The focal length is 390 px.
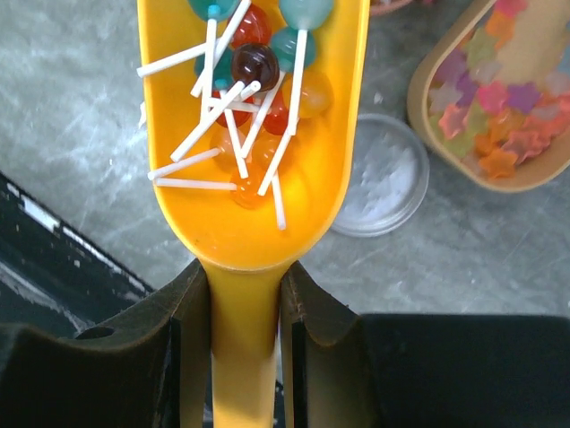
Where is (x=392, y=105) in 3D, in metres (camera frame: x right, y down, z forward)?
(0.074, -0.074, 0.270)

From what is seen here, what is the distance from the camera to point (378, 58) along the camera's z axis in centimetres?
26.1

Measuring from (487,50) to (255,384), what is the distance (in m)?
0.239

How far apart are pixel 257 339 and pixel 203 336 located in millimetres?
22

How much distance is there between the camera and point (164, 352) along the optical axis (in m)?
0.068

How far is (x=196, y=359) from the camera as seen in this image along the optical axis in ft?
0.324

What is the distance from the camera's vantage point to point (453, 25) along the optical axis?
0.809 ft

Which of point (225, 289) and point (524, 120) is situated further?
point (524, 120)

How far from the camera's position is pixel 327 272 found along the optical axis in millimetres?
308

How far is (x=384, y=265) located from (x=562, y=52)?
179mm

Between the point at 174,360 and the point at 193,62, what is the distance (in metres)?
0.082

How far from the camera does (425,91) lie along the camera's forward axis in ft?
0.742

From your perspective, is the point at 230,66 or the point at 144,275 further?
the point at 144,275

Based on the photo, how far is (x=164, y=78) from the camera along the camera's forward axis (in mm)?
107

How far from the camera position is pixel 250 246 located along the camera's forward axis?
4.67 inches

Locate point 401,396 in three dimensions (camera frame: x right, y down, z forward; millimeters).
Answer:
(9, 14, 31)

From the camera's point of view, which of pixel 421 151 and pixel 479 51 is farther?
pixel 421 151

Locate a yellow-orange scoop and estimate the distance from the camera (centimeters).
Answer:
[299,205], 12.3 centimeters

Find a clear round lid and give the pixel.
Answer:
(379, 172)
